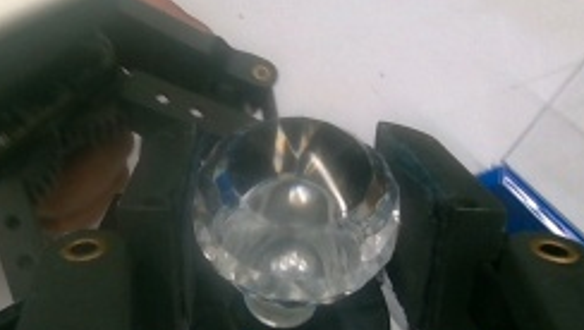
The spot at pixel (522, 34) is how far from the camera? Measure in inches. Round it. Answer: 15 inches
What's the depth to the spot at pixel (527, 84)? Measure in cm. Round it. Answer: 34 centimeters
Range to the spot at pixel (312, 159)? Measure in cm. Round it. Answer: 9 centimeters
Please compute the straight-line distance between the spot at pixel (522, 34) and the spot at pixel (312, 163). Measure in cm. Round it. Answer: 34 centimeters
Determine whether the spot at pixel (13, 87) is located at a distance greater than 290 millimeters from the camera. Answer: no
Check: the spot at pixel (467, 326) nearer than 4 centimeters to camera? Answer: no
